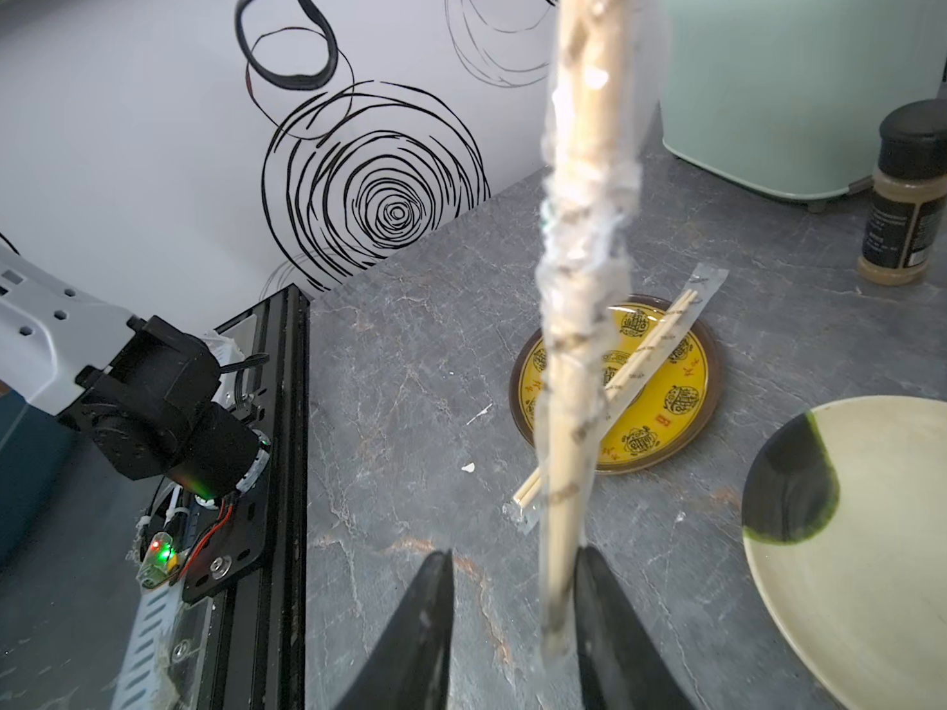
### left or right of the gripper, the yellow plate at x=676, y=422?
Should be right.

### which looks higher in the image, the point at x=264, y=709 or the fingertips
In the image, the fingertips appear higher than the point at x=264, y=709.

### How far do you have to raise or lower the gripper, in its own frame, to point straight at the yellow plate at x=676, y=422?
The up/down move of the end effector in its own frame that lines it up with the yellow plate at x=676, y=422 is 9.3 cm down.

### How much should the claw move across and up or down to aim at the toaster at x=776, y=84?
19.6 cm to the right and 9.3 cm up in the tool frame.

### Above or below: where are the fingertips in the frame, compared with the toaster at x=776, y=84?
The fingertips appear below the toaster at x=776, y=84 in the frame.

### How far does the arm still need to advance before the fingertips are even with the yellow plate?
16.5 cm more.

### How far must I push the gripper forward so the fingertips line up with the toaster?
About 30.3 cm, forward only.

